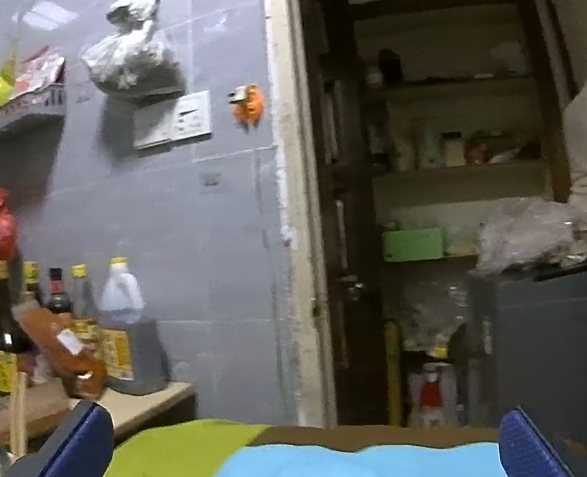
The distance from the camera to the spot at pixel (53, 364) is 749 mm.
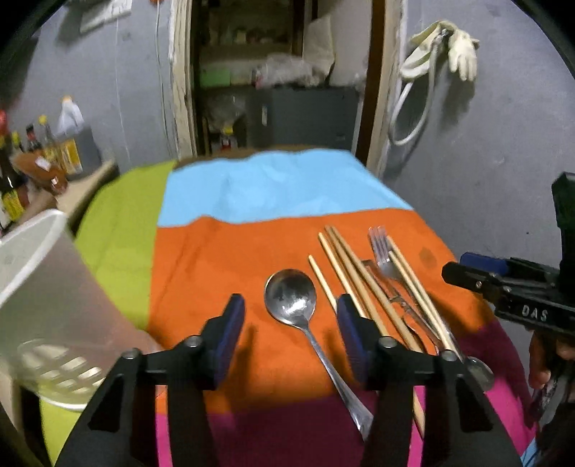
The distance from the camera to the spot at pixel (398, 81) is 554 mm.
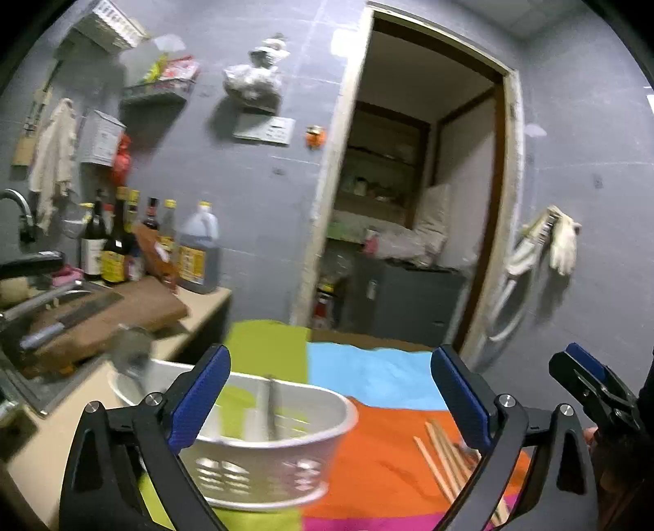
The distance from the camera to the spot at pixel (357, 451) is 251 mm.
